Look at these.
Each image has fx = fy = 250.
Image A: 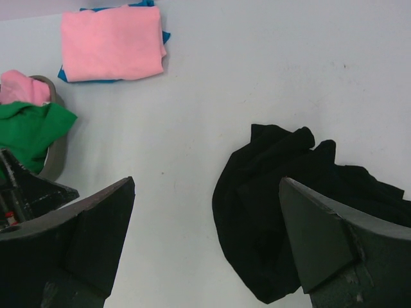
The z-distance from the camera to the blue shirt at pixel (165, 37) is 23 inches.
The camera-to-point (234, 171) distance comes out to 17 inches.
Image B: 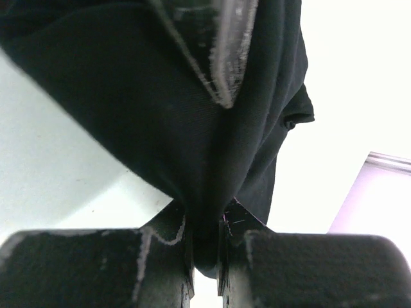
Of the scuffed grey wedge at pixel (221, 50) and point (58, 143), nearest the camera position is the scuffed grey wedge at pixel (221, 50).
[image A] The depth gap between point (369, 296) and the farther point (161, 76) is 19 inches.
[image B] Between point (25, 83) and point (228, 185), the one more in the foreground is point (228, 185).
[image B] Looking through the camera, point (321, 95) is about 14 inches away.
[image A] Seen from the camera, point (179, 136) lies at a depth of 20 inches.
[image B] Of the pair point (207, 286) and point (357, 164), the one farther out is point (357, 164).
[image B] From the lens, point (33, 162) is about 5 inches away.
